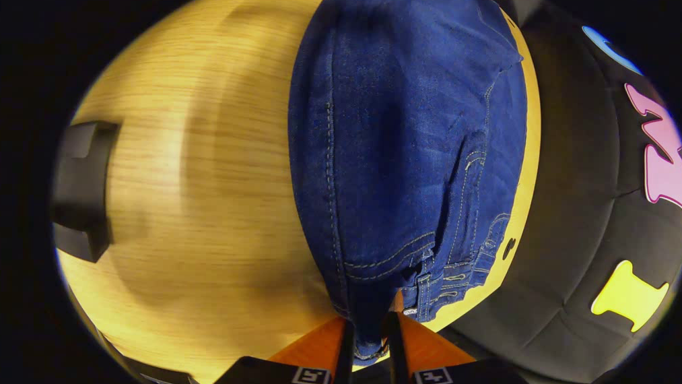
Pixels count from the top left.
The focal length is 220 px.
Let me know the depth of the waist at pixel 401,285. approximately 0.126 meters
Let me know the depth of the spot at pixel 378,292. approximately 0.112 meters
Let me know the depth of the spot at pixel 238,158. approximately 0.091 meters
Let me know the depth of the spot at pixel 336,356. approximately 0.071 meters
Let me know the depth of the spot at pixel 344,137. approximately 0.095 meters
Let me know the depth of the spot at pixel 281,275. approximately 0.113 meters
